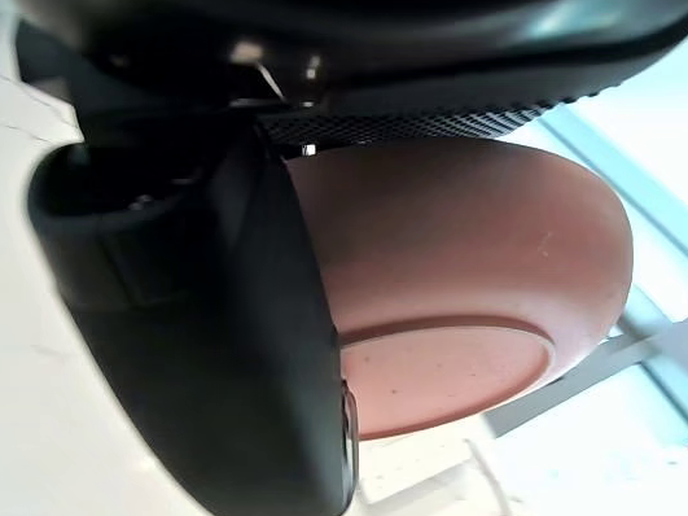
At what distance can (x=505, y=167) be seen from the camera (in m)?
0.084

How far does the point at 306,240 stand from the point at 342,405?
40mm

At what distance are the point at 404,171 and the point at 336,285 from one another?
0.093 feet

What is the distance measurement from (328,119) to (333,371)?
0.048 m

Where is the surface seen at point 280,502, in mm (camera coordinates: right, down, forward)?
(-12, 47, 78)

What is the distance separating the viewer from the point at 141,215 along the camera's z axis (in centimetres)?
4.7

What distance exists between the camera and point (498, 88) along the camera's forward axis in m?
0.060

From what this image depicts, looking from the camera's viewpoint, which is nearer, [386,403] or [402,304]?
[402,304]

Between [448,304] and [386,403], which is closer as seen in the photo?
[448,304]

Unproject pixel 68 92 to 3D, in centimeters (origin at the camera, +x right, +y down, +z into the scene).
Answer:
(-3.8, -2.3, 5.7)

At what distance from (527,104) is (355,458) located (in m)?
0.112

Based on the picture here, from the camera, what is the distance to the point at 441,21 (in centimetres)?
4.8

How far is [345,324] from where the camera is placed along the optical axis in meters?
0.088

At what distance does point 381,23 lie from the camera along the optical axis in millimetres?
48

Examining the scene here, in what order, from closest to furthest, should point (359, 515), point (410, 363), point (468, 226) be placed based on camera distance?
point (468, 226) < point (410, 363) < point (359, 515)

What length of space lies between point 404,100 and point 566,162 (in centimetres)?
5.2

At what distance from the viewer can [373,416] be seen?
0.452ft

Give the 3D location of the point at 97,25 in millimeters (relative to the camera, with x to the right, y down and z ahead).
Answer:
(-30, -28, 49)

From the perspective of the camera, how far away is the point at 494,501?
738mm

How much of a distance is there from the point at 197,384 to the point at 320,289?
0.089ft

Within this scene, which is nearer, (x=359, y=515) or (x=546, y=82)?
(x=546, y=82)

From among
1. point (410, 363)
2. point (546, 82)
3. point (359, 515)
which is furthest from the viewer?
point (359, 515)

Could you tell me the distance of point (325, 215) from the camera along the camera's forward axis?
82 mm
